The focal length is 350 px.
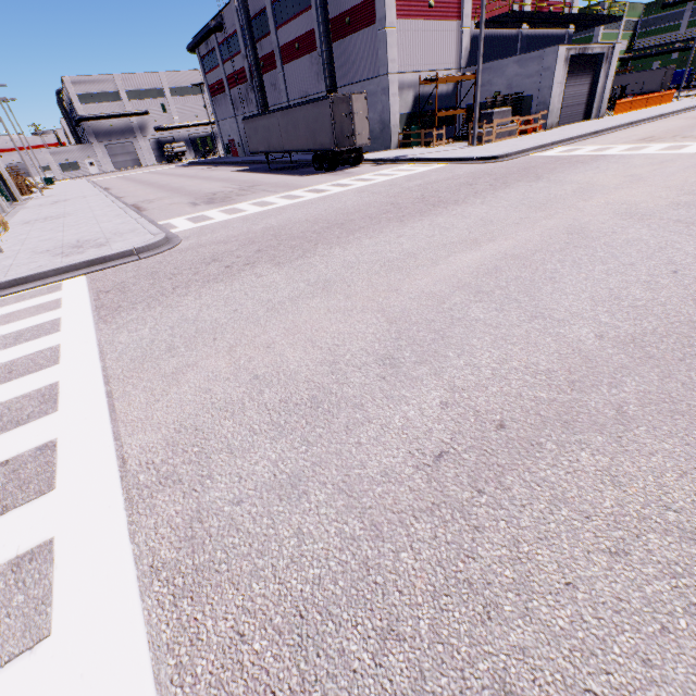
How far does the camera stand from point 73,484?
3.25 m

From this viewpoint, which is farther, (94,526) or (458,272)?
(458,272)

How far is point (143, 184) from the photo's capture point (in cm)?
3306

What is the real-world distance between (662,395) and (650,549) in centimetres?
172

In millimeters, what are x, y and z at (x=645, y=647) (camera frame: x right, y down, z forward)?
(1577, 1588, 1845)

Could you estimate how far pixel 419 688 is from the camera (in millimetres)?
1816

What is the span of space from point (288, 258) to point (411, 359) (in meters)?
5.09

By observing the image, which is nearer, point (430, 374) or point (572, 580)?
point (572, 580)

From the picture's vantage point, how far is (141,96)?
67.6 metres

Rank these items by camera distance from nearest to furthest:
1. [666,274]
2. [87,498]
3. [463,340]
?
[87,498]
[463,340]
[666,274]

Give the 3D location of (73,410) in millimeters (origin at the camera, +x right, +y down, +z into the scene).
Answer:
(-3329, 758, 4219)

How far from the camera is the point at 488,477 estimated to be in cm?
279

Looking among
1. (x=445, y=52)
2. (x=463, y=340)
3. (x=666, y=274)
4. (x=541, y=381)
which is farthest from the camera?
(x=445, y=52)

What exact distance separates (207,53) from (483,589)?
65.4 metres

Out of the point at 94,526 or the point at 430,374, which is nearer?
the point at 94,526

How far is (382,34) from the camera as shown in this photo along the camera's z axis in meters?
24.4

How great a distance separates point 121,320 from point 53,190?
144 ft

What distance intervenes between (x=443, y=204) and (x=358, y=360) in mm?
8557

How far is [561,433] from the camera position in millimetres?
3068

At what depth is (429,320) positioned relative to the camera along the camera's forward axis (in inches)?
197

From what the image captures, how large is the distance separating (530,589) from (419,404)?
1.76 metres

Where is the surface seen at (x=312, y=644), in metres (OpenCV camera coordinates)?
(-0.21, 1.73, 2.03)

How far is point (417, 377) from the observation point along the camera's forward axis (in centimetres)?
395
